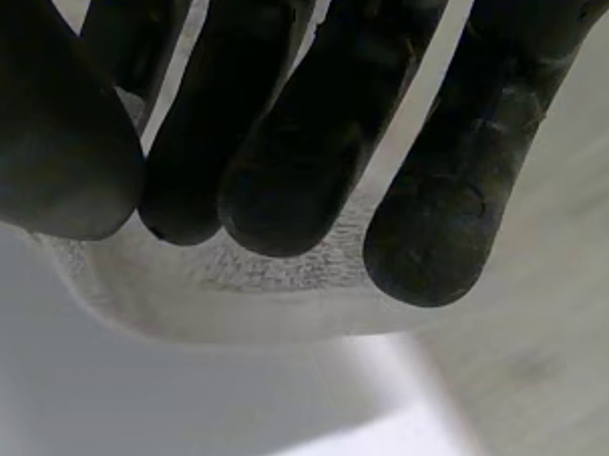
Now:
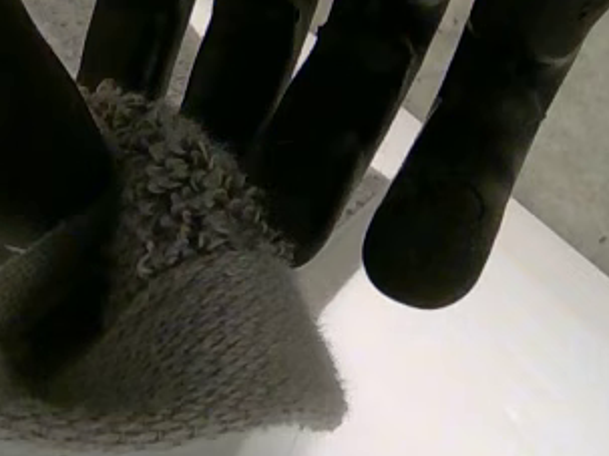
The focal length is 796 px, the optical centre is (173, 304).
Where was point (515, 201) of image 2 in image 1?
out of view
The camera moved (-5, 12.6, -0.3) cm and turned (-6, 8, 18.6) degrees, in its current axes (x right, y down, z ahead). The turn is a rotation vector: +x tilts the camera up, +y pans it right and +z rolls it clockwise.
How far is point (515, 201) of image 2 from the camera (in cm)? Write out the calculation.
Same point in image 1: out of view, so can't triangulate
Depth by eye ≈ 62.5 cm
